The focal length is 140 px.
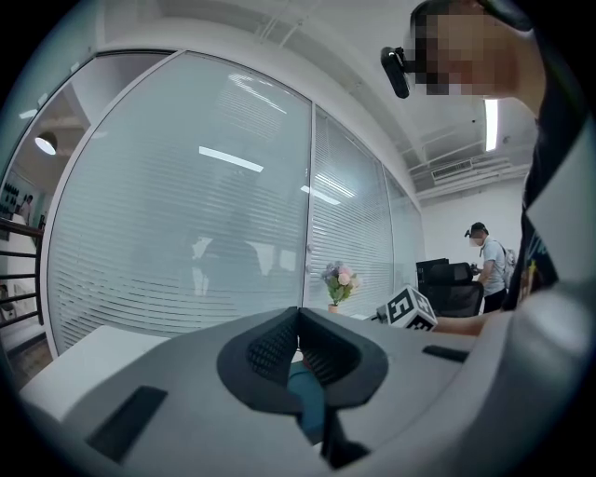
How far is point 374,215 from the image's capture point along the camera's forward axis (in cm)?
110.7

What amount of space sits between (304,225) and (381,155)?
168.5 centimetres

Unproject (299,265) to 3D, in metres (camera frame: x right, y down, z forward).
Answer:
(0.009, 0.127, 0.631)

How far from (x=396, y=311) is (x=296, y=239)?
483 millimetres

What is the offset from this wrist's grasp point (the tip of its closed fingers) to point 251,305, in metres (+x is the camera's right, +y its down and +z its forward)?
(-0.182, 0.204, 0.385)

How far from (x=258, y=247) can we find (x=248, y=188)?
0.245 metres

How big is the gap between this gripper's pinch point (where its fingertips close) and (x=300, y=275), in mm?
529

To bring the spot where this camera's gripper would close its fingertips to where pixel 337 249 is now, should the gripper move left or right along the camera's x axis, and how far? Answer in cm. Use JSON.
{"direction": "right", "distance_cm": 22.0}

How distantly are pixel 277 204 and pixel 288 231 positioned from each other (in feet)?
0.427

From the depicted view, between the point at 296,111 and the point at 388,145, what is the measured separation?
2019 millimetres

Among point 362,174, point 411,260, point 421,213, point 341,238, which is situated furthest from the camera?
point 421,213

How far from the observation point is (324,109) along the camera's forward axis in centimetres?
95.4

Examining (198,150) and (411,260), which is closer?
(198,150)

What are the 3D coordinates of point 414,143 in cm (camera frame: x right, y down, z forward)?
(215.7, -175.1, 183.1)

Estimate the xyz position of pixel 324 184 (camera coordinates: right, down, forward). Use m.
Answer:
(0.160, -0.314, 0.792)

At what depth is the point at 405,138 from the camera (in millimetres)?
1930

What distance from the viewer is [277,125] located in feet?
2.169

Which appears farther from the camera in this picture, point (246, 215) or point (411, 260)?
point (411, 260)

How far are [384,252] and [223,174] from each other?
1296 mm

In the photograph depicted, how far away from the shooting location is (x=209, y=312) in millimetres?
408

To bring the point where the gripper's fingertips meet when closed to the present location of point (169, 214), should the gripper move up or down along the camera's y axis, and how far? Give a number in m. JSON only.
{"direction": "up", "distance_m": 0.132}

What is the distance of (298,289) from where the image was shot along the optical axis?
61.2cm

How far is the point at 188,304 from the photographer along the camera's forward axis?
37.3cm

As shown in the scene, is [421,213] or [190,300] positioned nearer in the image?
[190,300]

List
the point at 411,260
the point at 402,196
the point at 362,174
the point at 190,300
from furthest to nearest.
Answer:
the point at 402,196 → the point at 411,260 → the point at 362,174 → the point at 190,300

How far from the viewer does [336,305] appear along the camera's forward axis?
0.563 meters

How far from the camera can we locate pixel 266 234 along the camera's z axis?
1.857 ft
